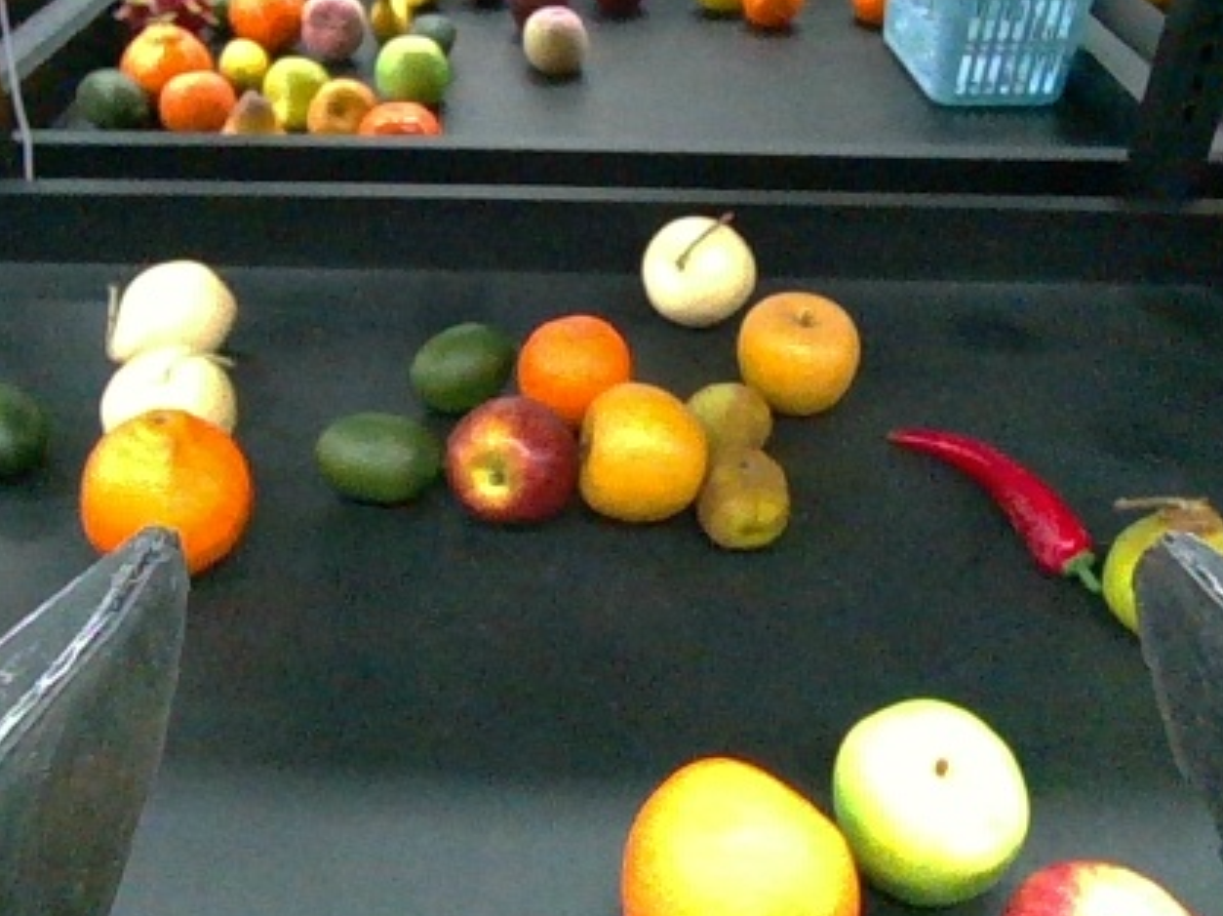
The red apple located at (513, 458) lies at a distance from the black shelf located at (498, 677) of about 0.130 meters.
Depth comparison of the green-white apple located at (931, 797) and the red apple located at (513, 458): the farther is the red apple.
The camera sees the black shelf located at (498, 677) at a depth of 0.621 meters.
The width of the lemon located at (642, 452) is 0.076 meters.
